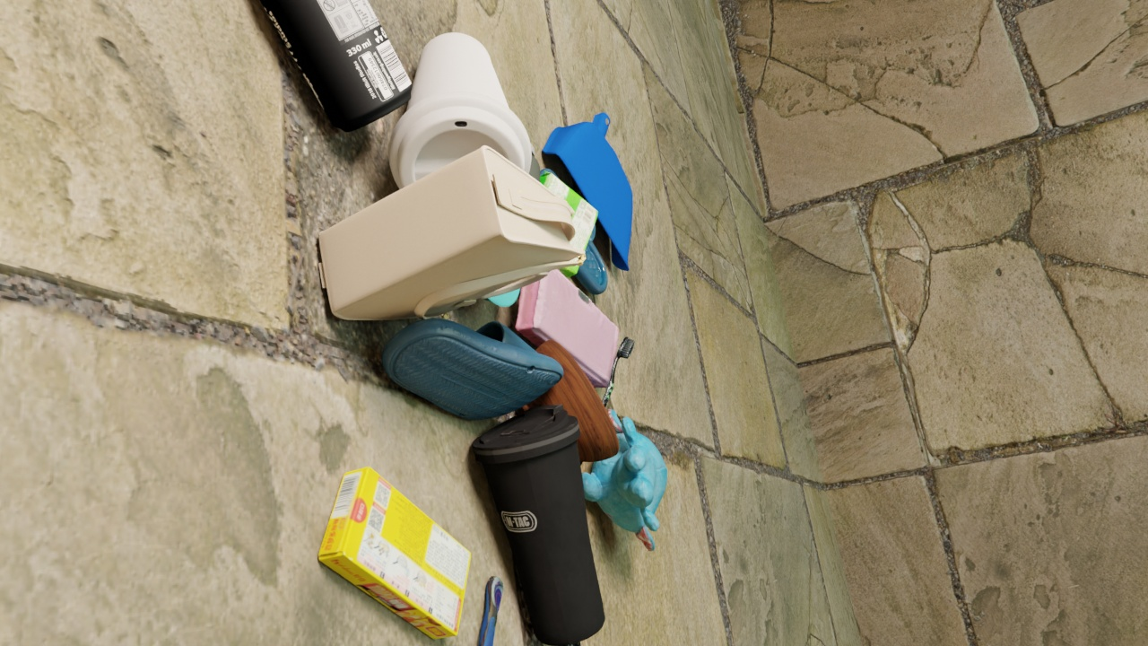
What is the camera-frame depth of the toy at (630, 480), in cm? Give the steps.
Edge pixels: (611, 411), (653, 550)
True size across the view ≈ 17.7 cm
Apparent size = √((653 - 611)² + (550 - 411)²) = 145 px
Focal length ≈ 820 px
Distance = focal length × true size / apparent size = 820 × 17.7 / 145 = 100.1 cm
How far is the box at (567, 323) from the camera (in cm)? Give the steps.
Edge pixels: (520, 290), (615, 356)
True size across the view ≈ 14.3 cm
Apparent size = √((615 - 520)² + (356 - 290)²) = 116 px
Distance = focal length × true size / apparent size = 820 × 14.3 / 116 = 101.1 cm
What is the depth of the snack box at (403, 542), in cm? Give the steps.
Edge pixels: (332, 507), (464, 598)
True size across the view ≈ 12.8 cm
Apparent size = √((464 - 332)² + (598 - 507)²) = 160 px
Distance = focal length × true size / apparent size = 820 × 12.8 / 160 = 65.6 cm
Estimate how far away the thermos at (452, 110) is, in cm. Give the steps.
Edge pixels: (469, 35), (401, 188)
True size across the view ≈ 16.8 cm
Apparent size = √((469 - 401)² + (188 - 35)²) = 167 px
Distance = focal length × true size / apparent size = 820 × 16.8 / 167 = 82.5 cm
